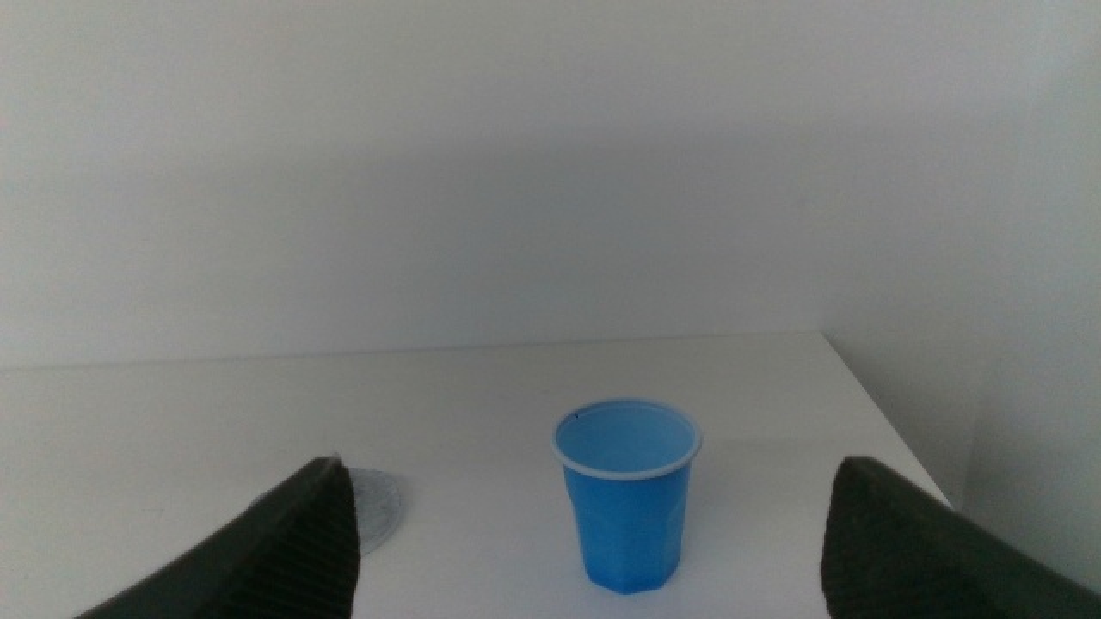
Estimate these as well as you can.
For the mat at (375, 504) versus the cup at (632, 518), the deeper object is the mat.
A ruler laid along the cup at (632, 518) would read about 92 millimeters.
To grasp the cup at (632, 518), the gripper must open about 57 millimeters.
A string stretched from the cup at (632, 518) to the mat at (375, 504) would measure 168 millimeters.
